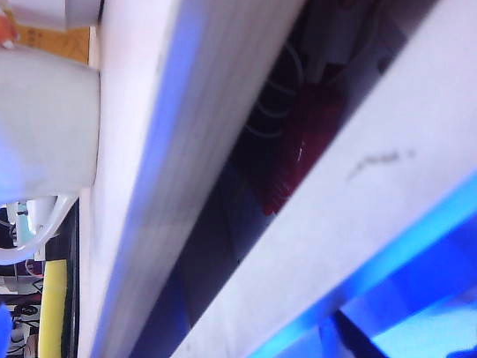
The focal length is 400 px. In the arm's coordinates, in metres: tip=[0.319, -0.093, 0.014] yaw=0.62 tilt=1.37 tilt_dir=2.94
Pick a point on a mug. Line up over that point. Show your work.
Mug: pixel (11, 123)
Spot straight below the gripper: (246, 299)
Offset right in the picture ≈ -0.117 m
Offset up in the picture ≈ 0.072 m
Picture right, in the arm's axes = (cos(yaw), sin(yaw)) = (cos(0.62), sin(0.62)) = (0.814, 0.581)
Picture up, in the arm's axes = (-sin(yaw), cos(yaw)) = (-0.581, 0.814)
Move = offset right · picture right + offset up · picture up = -0.117 · (0.814, 0.581) + 0.072 · (-0.581, 0.814) = (-0.137, -0.009) m
Goal = tip + move = (0.319, -0.093) + (-0.137, -0.009) = (0.182, -0.102) m
Length of the move = √((-0.137)² + (-0.009)²) = 0.137 m
Lined up before moving (within 0.02 m)? 0.137 ≥ 0.02, so no
